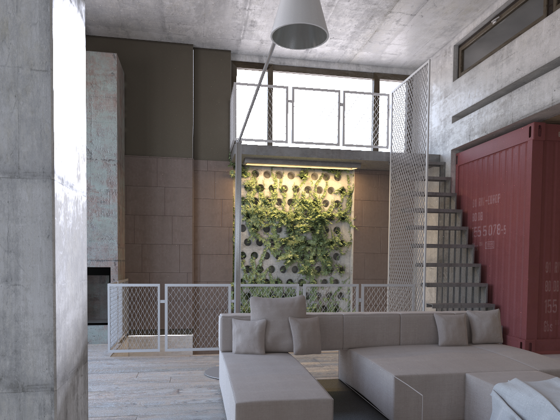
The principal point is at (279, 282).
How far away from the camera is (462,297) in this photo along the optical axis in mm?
7817

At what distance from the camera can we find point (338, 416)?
3960 mm

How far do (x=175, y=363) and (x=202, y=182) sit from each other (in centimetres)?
378

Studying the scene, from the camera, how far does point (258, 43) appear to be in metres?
8.36

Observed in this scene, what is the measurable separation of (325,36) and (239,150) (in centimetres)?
211

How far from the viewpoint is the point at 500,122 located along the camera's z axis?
684cm

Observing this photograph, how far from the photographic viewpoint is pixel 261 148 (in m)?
7.96

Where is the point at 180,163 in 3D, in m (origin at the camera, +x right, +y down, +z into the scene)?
(-1.76, -2.10, 8.45)

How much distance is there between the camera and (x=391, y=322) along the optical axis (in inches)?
196

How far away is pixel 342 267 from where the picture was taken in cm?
943

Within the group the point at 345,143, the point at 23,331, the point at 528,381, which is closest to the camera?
the point at 23,331

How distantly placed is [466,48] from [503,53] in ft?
4.14

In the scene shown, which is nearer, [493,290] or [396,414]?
[396,414]

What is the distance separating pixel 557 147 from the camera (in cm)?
643

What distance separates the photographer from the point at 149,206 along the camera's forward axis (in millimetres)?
8392

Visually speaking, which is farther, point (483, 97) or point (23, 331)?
point (483, 97)

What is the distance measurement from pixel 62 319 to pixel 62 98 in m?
0.80

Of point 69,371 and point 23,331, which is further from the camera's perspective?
point 69,371

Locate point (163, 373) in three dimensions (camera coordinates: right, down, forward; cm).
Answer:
(-137, 107, 563)

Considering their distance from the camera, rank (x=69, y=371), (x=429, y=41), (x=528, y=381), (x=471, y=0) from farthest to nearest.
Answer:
(x=429, y=41), (x=471, y=0), (x=528, y=381), (x=69, y=371)

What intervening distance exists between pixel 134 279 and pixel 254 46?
4628 mm

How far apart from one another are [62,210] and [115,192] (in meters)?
6.17

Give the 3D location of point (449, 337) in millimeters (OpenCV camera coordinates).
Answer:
(1737, 569, 4922)
